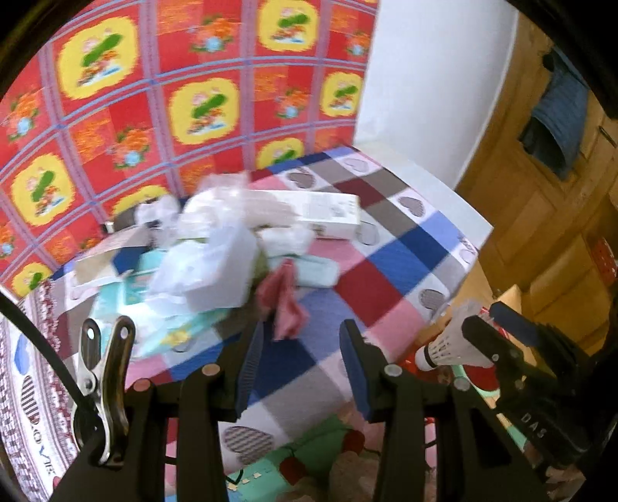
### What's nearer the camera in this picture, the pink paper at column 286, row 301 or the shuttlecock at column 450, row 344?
The shuttlecock.

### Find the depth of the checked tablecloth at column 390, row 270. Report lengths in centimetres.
Roughly 32.1 centimetres.

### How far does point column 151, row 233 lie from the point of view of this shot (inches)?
12.5 inches, roughly.

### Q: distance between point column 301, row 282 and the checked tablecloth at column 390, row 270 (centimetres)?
Approximately 13.6 centimetres.

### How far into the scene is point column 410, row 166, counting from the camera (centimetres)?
Its depth is about 51.5 centimetres.

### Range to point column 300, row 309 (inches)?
The depth is 8.3 inches.

